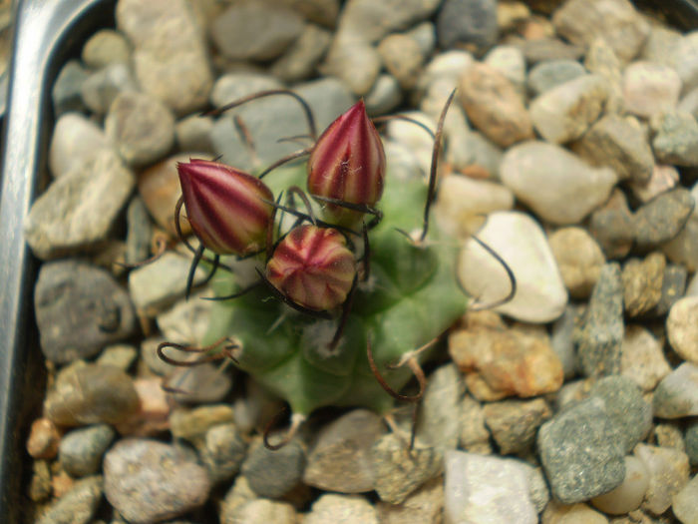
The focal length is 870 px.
More than 18 cm between the camera and the green cactus body?
no
From this vantage point, how far off is the pebble near (554, 182)?
10.5 cm
Which of the two, the grey pebble near (602, 325) or the maroon flower bud near (348, 163), is further from the camera?
the grey pebble
